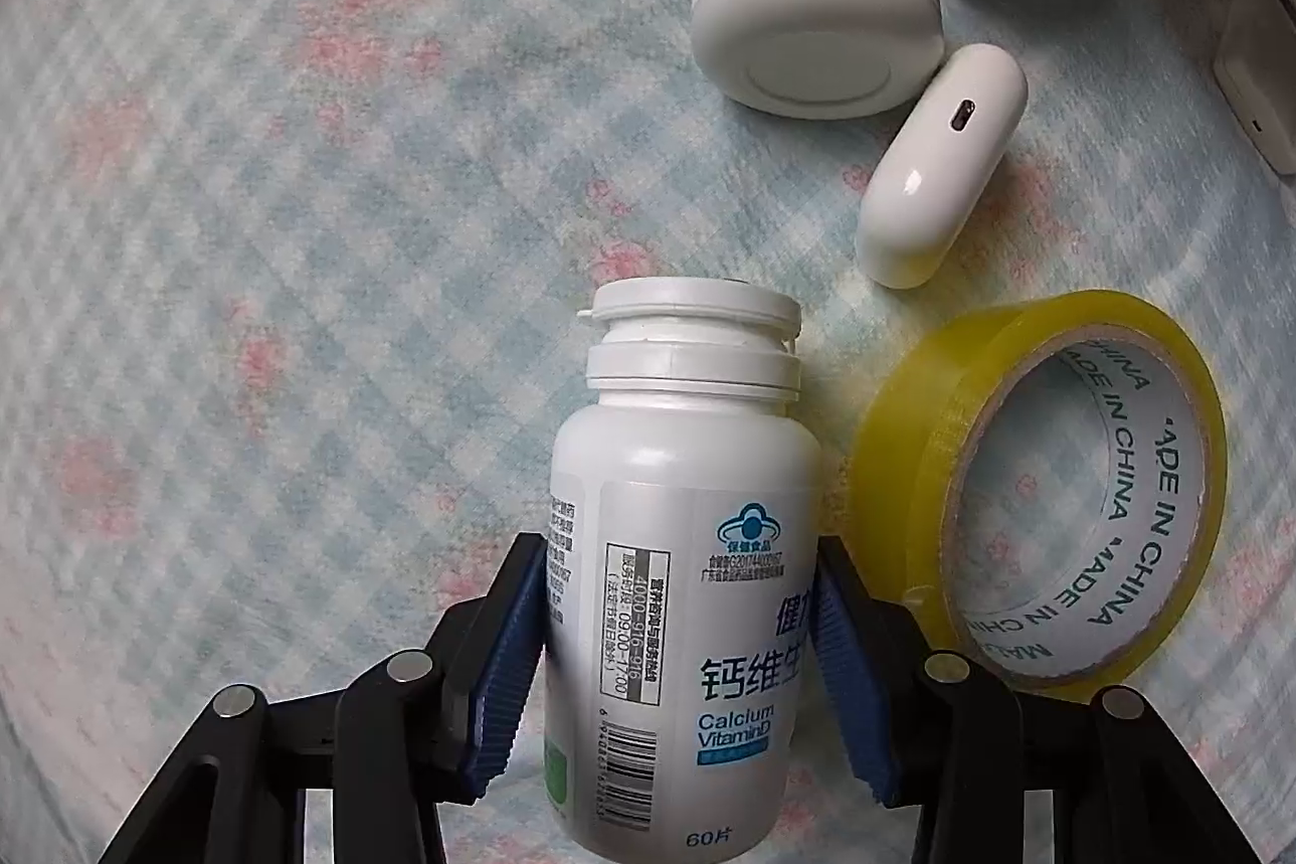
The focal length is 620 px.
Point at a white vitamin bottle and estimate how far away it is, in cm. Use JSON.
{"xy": [680, 582], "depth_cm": 8.9}
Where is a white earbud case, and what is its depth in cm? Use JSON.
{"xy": [940, 165], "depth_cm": 10.5}
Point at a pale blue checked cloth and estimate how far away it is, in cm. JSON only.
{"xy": [227, 230], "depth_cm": 13.1}
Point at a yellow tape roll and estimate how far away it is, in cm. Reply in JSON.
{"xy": [1042, 492], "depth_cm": 14.9}
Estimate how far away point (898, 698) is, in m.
0.07
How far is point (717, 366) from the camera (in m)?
0.10
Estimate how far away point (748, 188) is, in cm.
14.0
